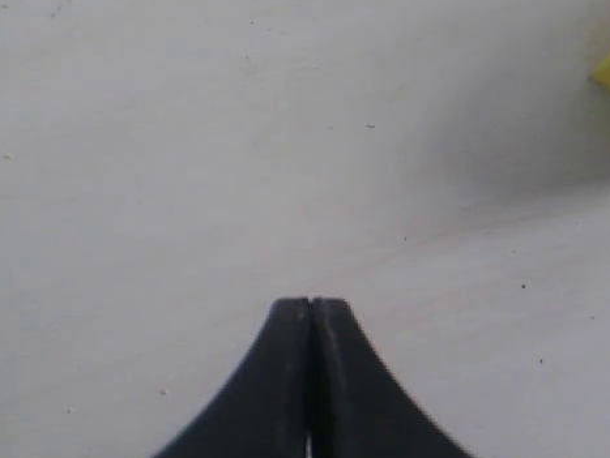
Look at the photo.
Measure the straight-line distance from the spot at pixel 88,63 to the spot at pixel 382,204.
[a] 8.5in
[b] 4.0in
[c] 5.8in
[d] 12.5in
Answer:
c
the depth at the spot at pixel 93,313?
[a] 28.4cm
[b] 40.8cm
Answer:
a
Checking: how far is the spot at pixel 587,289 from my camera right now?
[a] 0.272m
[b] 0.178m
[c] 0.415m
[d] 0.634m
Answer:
a
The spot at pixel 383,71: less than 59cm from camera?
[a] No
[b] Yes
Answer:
b
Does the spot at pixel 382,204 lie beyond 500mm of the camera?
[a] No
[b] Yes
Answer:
a
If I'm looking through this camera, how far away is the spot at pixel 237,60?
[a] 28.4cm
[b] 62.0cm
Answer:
a
